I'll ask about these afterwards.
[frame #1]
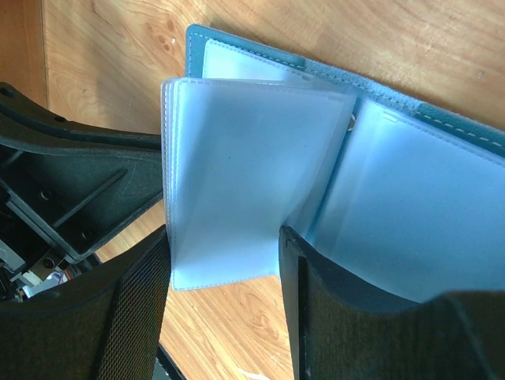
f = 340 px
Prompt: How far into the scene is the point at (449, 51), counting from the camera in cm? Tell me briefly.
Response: Roughly 9.6 centimetres from the viewpoint.

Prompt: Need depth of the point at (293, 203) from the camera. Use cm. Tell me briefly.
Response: That's 13.7 centimetres.

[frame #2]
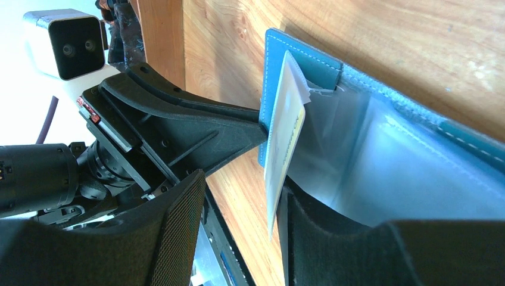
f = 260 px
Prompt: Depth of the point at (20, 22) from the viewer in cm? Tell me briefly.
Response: Depth: 47.3 centimetres.

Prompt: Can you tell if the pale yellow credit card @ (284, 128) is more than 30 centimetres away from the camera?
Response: No

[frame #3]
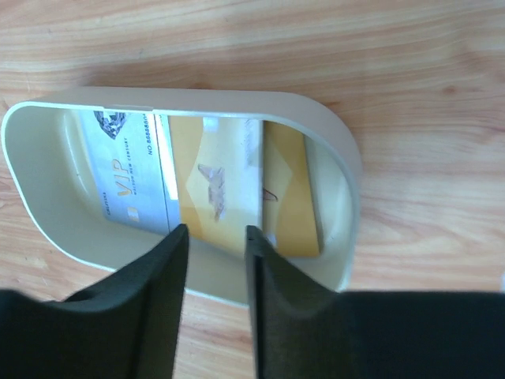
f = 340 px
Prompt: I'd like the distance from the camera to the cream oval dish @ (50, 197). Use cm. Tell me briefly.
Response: Estimated at 20.6 centimetres.

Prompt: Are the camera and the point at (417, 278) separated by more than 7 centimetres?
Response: Yes

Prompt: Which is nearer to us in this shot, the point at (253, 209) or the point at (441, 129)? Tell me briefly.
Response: It looks like the point at (441, 129) is nearer.

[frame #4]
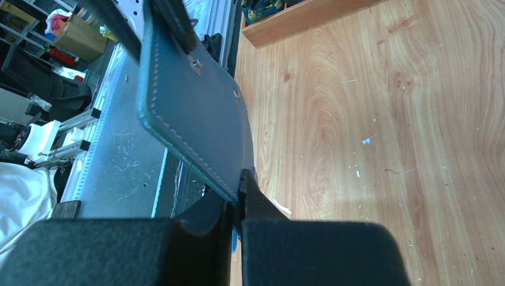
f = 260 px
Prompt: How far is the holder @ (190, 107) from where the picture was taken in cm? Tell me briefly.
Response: About 8.4 centimetres from the camera.

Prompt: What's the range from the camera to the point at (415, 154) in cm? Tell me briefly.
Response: Roughly 27.6 centimetres.

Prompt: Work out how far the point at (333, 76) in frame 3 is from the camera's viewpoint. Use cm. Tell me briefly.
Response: Looks like 14.9 centimetres.

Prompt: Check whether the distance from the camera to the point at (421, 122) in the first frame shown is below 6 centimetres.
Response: No

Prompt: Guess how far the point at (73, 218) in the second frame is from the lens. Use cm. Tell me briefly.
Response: 27.7 centimetres or so.

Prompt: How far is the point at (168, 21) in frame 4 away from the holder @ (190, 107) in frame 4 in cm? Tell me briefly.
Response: approx 3.0 centimetres

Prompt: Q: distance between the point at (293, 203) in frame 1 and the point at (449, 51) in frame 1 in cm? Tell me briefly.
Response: 7.1 centimetres or so.

